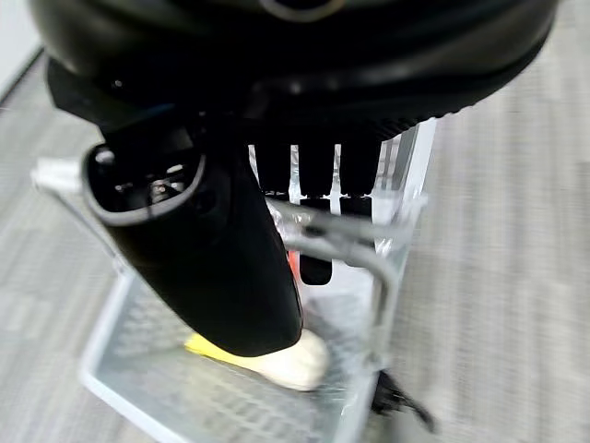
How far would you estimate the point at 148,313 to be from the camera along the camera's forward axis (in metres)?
0.343

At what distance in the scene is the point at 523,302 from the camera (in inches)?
20.90

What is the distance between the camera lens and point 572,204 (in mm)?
570

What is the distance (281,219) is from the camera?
11.9 cm

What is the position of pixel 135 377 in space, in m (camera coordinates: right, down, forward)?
(-0.178, 0.164, 0.311)

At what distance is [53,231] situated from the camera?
1.024 metres

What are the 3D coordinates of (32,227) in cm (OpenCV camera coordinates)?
(-101.2, -1.3, 106.9)

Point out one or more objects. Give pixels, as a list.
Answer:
- basket handle [344, 233]

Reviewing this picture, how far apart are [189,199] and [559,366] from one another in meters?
0.690

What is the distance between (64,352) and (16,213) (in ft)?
2.381

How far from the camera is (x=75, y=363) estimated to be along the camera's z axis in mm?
776

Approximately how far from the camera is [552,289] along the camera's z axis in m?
0.525

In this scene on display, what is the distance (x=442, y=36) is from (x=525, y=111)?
0.870 metres

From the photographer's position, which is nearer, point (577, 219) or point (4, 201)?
point (577, 219)

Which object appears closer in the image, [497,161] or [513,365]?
[513,365]

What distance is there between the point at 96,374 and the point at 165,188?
0.339m

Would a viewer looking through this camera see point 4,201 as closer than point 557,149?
No

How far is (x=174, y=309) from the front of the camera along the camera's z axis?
0.223ft
